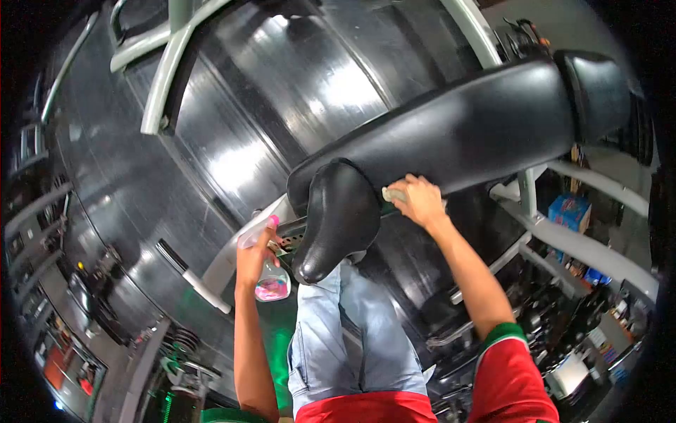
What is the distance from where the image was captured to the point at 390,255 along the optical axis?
1.08 metres

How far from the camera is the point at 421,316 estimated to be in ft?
4.30

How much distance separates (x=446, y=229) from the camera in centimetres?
36.7

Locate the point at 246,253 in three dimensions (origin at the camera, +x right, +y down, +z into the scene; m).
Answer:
(-0.153, 0.054, 0.346)

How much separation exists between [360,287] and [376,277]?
397 mm

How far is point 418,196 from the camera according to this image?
410mm

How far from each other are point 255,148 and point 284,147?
0.395 ft

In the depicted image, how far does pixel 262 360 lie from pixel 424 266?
1.05 meters

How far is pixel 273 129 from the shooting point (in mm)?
777

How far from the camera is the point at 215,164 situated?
31.31 inches

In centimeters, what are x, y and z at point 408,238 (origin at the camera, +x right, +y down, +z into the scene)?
(36.7, 8.4, 104.8)

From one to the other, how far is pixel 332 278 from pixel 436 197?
430mm

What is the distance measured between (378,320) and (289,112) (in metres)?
0.79

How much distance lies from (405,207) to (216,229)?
0.85 meters

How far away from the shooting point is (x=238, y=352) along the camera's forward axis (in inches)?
11.25

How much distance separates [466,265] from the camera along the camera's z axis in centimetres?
31.0

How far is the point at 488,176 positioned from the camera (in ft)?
1.38

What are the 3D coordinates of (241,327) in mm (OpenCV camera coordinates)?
(-157, 175, 304)
